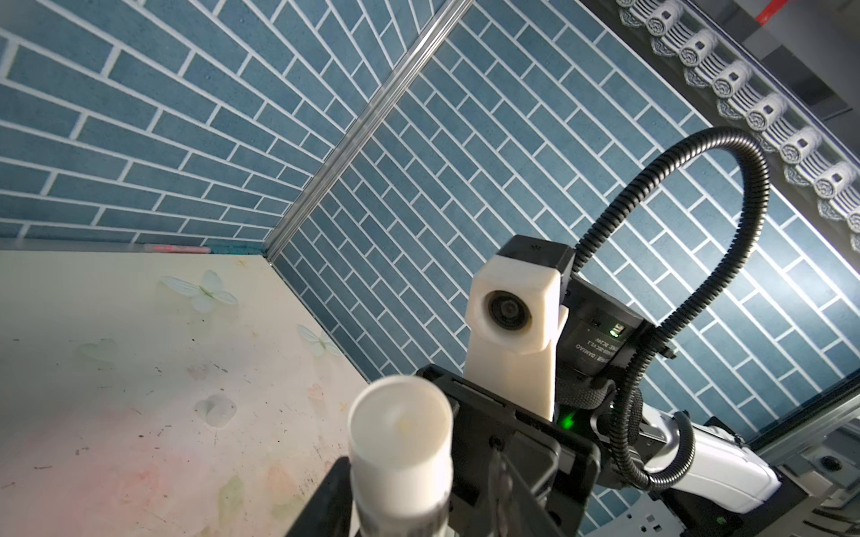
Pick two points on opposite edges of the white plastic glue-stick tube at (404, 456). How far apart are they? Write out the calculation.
True span ≈ 2.2 cm
Endpoints: (349, 456), (450, 456)
Span in the image = 450 - 349 = 101 px
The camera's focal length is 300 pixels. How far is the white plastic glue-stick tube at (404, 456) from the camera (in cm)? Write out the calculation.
Distance = focal length · true span / span in the image = 300 · 2.2 / 101 = 6.5 cm
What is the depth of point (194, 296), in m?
0.50
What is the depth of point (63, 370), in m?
0.31
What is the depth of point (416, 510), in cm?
6.7
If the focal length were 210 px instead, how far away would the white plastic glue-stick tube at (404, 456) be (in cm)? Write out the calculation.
Distance = focal length · true span / span in the image = 210 · 2.2 / 101 = 4.6 cm
